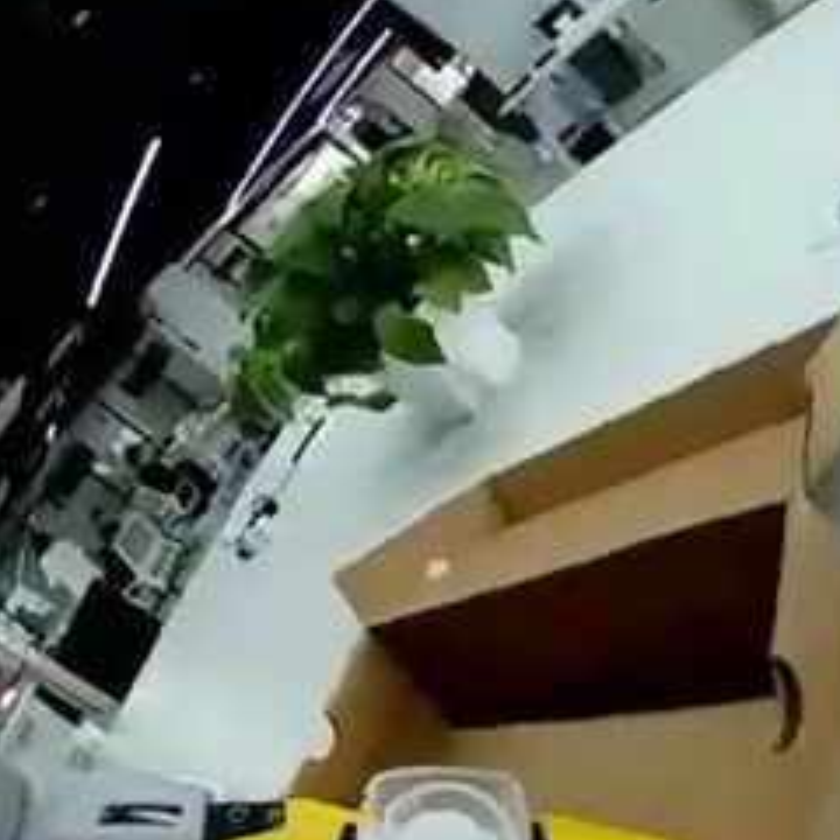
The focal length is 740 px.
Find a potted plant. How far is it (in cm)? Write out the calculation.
Pixel: (376, 278)
Edges: (243, 281), (498, 281)
Size in the image = 498 - 243 = 255 px
Physical size ≈ 25.9 cm
Depth = focal length * physical size / size in the image = 740 * 25.9 / 255 = 75.2 cm
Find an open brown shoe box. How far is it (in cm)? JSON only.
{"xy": [624, 691], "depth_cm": 35.5}
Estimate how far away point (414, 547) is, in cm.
48.8
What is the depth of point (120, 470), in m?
5.972
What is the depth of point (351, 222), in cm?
67.0
